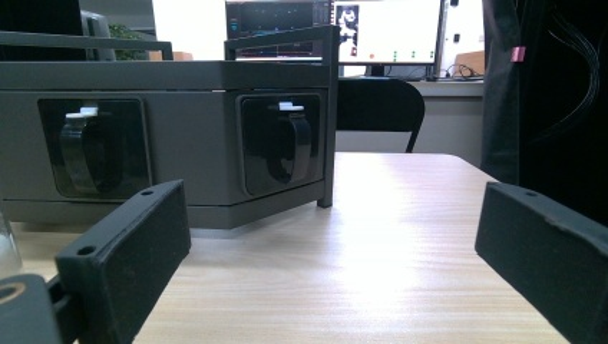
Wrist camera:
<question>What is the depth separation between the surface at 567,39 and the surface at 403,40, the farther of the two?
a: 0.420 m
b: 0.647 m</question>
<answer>b</answer>
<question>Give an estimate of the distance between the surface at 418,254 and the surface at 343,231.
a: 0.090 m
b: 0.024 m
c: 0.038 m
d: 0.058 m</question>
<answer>d</answer>
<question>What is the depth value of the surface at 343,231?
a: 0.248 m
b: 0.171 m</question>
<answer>a</answer>
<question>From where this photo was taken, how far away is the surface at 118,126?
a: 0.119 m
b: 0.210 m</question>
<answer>b</answer>
